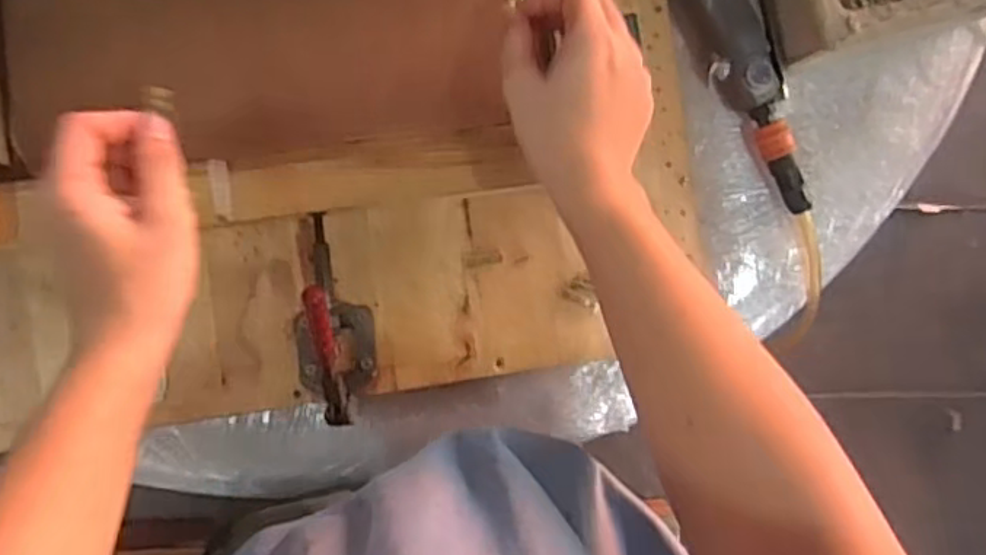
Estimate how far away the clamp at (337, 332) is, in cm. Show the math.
Edges: (322, 213), (331, 426)
Physical size ~ 14.6 cm
Apparent size = sqrt((331 - 322)**2 + (426 - 213)**2) = 213 px
Focal length ~ 820 px
Distance = focal length * physical size / apparent size = 820 * 14.6 / 213 = 56.2 cm
